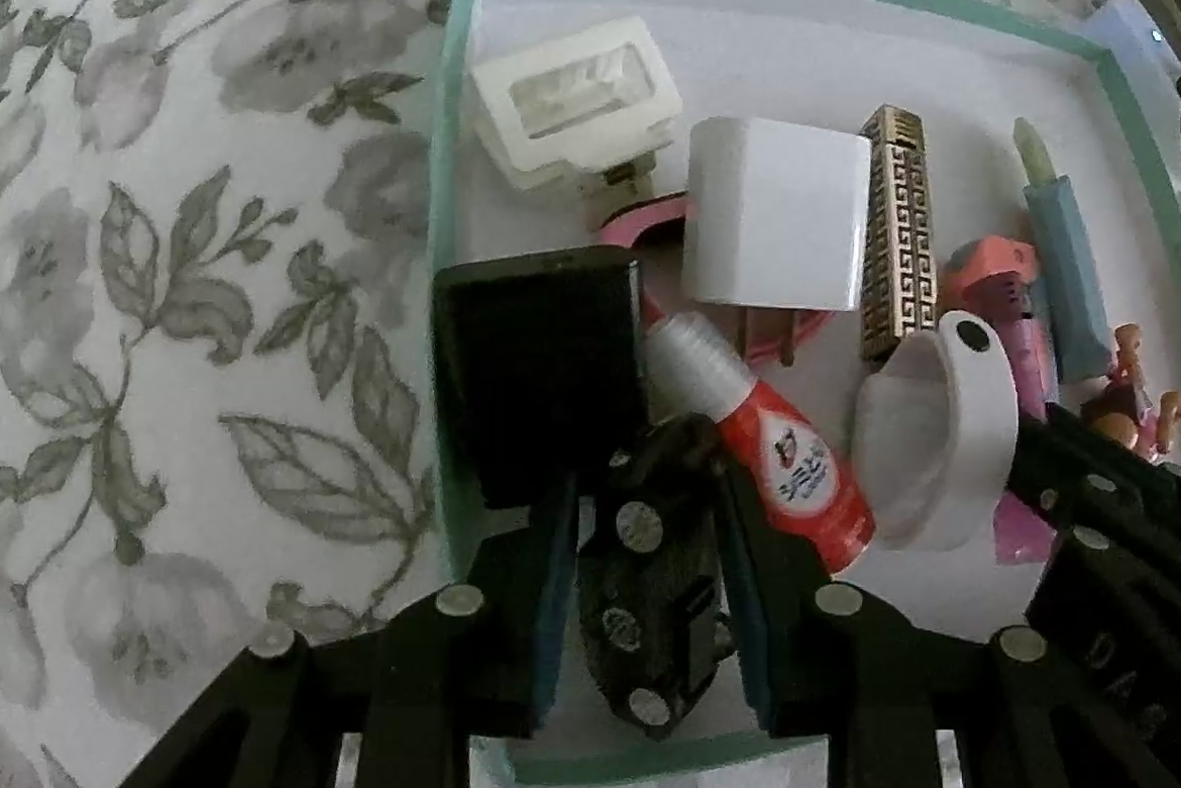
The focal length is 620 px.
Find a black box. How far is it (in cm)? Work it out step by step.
Pixel: (542, 380)
Edges: (436, 387), (644, 370)
Size in pixels = sqrt((644 - 436)^2 + (387 - 370)^2) = 209 px
Actual size: about 4.5 cm
Depth = focal length * actual size / size in pixels = 620 * 4.5 / 209 = 13.3 cm
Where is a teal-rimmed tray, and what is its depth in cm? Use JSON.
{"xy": [1132, 120], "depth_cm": 21.6}
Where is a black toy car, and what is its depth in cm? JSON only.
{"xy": [649, 591], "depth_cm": 10.2}
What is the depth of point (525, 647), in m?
0.072
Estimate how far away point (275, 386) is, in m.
0.148
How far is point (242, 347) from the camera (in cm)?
14.9
